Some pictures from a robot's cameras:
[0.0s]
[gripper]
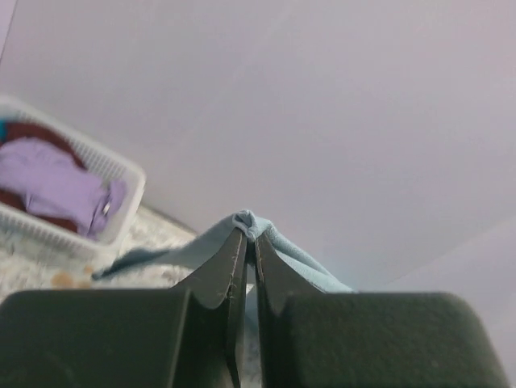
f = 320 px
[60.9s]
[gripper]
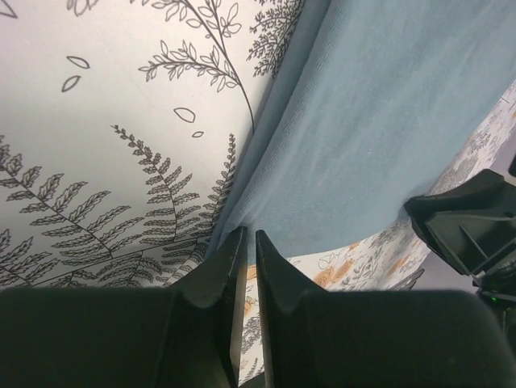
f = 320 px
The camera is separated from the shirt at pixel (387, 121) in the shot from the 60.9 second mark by 7.2 in.
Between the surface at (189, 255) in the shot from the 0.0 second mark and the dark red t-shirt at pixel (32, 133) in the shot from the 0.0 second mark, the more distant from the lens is the dark red t-shirt at pixel (32, 133) in the shot from the 0.0 second mark.
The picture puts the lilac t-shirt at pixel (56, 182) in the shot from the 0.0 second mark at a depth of 24.5 in.
